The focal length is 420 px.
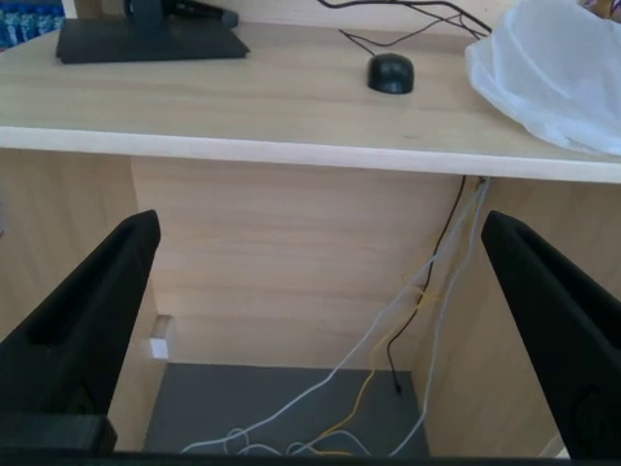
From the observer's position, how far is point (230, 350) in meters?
1.255

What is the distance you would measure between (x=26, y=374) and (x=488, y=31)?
0.867m

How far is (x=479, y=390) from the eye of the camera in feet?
2.988

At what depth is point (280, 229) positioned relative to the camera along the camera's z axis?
990 millimetres

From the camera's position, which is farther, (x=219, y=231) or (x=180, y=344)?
(x=180, y=344)

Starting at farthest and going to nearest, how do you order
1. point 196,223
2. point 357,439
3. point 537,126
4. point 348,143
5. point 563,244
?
point 357,439 > point 196,223 > point 563,244 > point 537,126 > point 348,143

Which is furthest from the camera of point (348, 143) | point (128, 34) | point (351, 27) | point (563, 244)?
point (351, 27)

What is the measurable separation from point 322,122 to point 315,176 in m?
0.525

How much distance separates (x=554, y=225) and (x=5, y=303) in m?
0.825

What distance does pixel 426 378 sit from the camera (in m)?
1.190

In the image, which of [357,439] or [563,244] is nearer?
[563,244]

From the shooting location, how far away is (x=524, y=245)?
0.117m

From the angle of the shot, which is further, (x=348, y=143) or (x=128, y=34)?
(x=128, y=34)

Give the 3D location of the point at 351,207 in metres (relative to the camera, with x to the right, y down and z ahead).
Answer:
(0.091, -0.056, 0.961)

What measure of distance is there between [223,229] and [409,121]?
65.4cm

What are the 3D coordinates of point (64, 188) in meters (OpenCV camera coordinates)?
(-0.371, -0.067, 0.618)

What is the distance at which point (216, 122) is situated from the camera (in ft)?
1.201

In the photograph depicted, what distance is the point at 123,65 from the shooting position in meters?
0.489

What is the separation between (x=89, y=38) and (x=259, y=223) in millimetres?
530

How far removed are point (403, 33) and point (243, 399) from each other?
1.009m

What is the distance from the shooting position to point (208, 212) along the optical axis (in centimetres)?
95.2

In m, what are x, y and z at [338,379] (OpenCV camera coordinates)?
(0.082, 0.441, 1.258)

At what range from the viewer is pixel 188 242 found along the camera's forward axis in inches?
39.39
